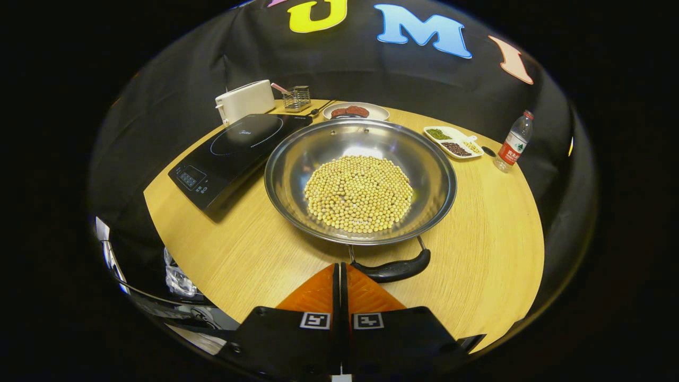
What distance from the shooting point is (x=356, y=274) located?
0.123 meters

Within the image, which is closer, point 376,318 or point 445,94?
point 376,318

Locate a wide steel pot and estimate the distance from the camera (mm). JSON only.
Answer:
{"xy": [360, 137], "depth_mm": 315}

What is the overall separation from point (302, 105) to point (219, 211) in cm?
52.7

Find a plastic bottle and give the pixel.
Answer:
(512,144)

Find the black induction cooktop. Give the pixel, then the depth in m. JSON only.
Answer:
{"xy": [238, 154], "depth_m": 0.283}

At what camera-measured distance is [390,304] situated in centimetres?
8.0

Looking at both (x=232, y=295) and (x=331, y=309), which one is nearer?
(x=331, y=309)

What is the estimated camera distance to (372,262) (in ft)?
0.654

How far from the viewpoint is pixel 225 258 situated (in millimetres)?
191

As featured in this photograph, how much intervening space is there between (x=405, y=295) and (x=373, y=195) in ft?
0.557

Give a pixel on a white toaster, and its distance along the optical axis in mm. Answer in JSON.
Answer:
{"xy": [245, 99], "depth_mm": 440}

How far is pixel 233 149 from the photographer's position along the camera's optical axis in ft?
0.967

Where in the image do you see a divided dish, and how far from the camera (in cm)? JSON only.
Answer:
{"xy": [451, 141], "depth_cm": 38.1}

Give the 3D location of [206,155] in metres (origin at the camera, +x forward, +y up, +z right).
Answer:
(0.289, 0.103, -0.308)

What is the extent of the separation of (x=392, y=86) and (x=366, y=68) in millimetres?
138

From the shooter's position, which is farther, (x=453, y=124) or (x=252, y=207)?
(x=453, y=124)

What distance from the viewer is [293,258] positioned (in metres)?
0.202

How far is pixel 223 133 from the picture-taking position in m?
0.357

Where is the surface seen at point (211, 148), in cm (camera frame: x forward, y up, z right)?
(30.9, 12.8, -31.3)

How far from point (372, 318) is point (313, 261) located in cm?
15.0

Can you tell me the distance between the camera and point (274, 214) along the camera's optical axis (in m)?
0.248

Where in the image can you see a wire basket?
(297,97)
